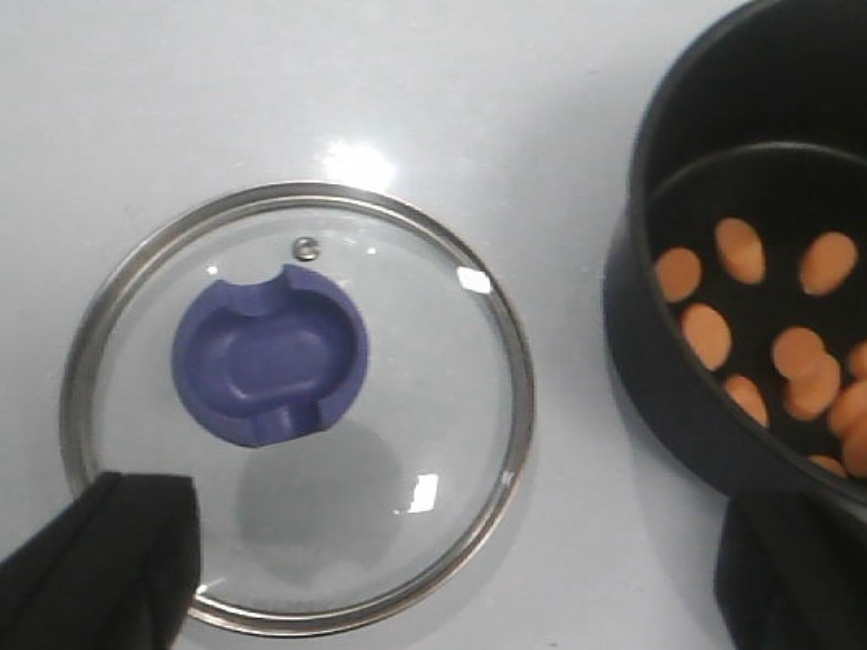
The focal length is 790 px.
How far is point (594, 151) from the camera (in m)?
0.334
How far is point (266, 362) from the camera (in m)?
0.257
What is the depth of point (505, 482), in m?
0.293
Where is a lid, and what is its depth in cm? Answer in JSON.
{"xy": [303, 348], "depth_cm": 25.9}
